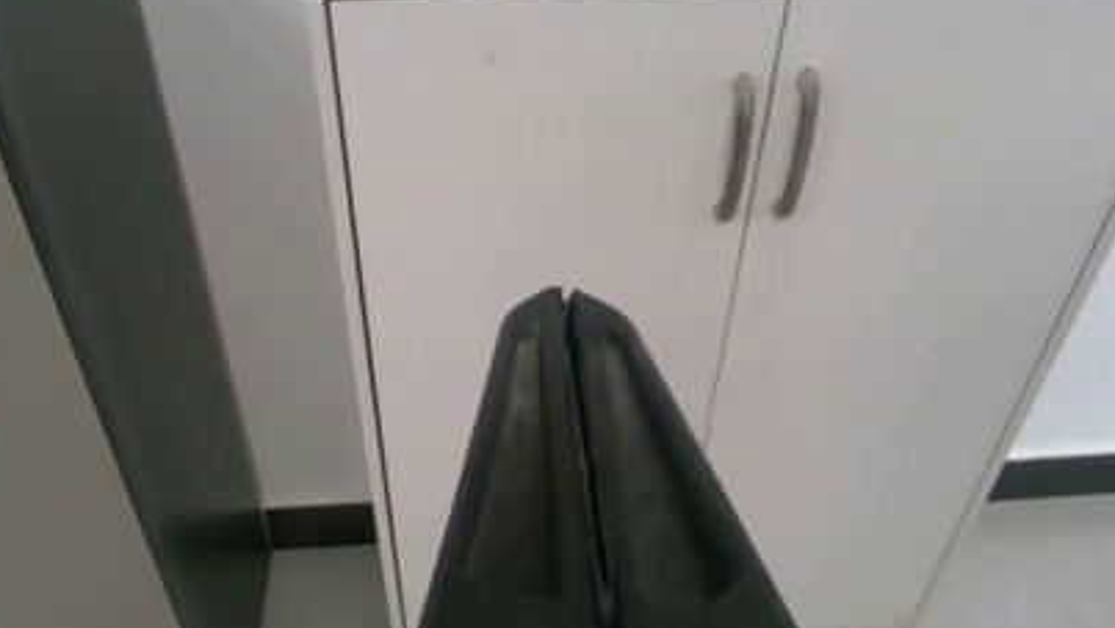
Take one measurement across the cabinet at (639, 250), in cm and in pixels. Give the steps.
Real size ≈ 51.6 cm
Opposite edges: (343, 256), (1110, 242)
Apparent size = sqrt((1110 - 343)^2 + (256 - 242)^2) = 767 px
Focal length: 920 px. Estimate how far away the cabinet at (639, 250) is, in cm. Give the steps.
Depth = focal length * real size / apparent size = 920 * 51.6 / 767 = 61.9 cm
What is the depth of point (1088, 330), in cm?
108.8
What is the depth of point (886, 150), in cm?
56.5
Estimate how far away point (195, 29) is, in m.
0.779
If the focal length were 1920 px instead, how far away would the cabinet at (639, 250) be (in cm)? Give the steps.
Depth = focal length * real size / apparent size = 1920 * 51.6 / 767 = 129.2 cm
